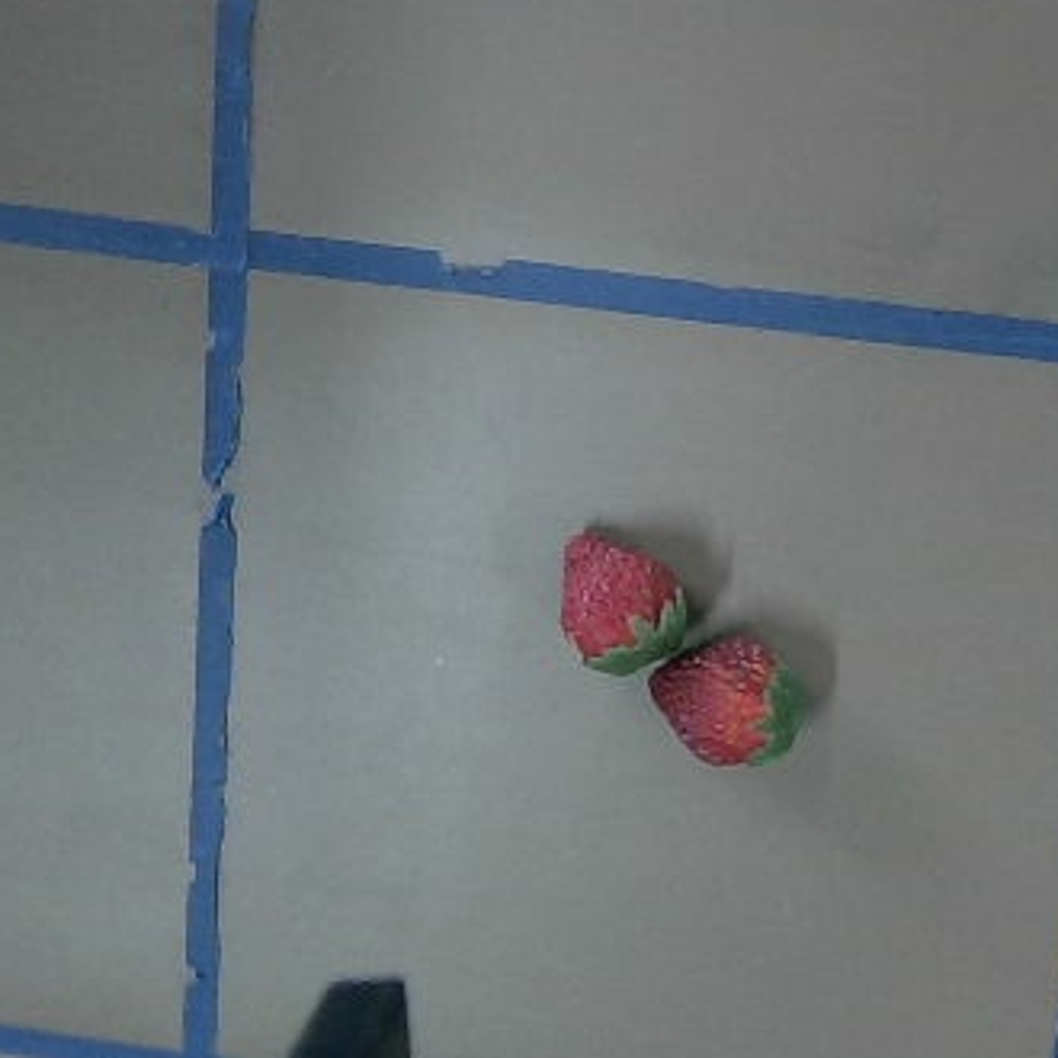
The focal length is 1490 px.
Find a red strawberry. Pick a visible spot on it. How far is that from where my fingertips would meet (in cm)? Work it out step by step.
Where the fingertips would meet: pixel (855, 1005), depth ~ 16.0 cm
Red strawberry: pixel (726, 697), depth ~ 36.5 cm
Forward = object depth - fingertip depth = 36.5 - 16.0 = 20.5 cm
Right of the fingertips ~ -1.6 cm
Down from the fingertips ~ -0.2 cm
Distance = sqrt(forward**2 + right**2 + down**2) = sqrt(20.5**2 + (-1.6)**2 + (-0.2)**2) = 20.6 cm
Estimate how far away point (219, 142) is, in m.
0.372
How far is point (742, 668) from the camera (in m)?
0.368
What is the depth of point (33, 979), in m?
0.426
